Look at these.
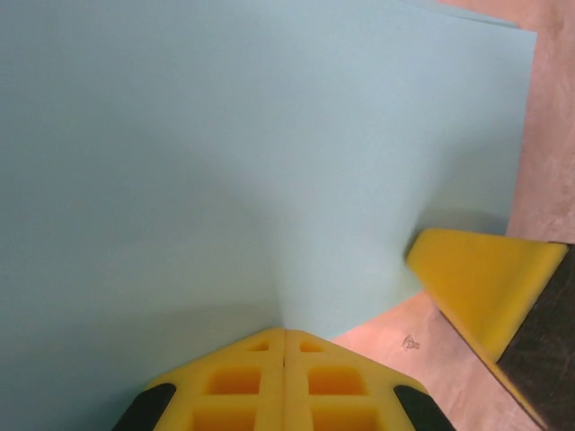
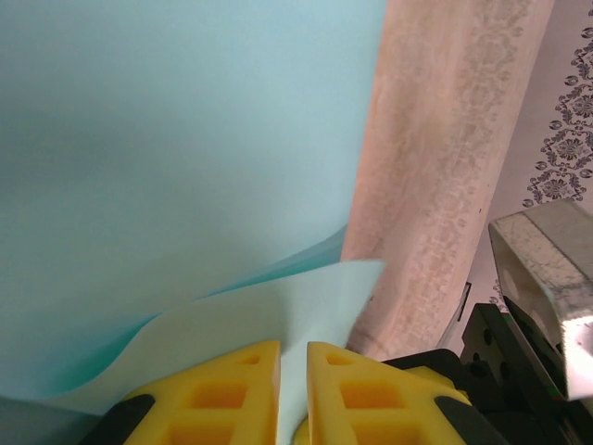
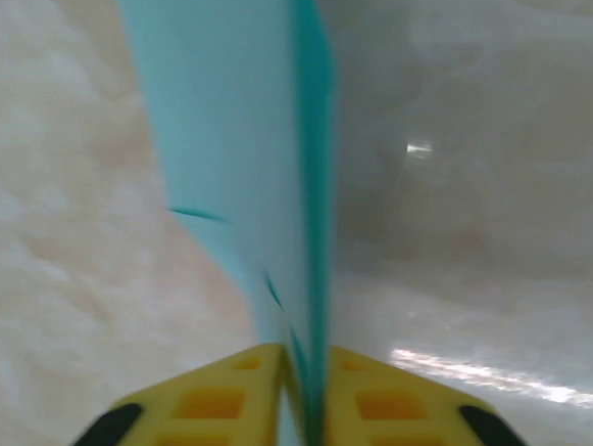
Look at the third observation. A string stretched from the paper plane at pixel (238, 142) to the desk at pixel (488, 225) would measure 0.073m.
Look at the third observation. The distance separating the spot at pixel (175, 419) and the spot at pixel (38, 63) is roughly 0.141m.
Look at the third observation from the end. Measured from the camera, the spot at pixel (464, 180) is 0.135m away.
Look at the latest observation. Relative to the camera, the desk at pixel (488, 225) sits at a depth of 0.101m.
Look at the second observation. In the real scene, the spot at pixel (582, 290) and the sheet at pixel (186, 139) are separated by 0.090m, point to point.
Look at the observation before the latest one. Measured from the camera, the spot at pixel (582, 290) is 0.081m away.
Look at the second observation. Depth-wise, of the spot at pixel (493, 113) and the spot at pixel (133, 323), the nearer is the spot at pixel (133, 323).
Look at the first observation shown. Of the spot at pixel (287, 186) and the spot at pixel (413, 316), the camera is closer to the spot at pixel (287, 186).
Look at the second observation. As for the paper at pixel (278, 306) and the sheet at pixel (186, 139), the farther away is the paper.
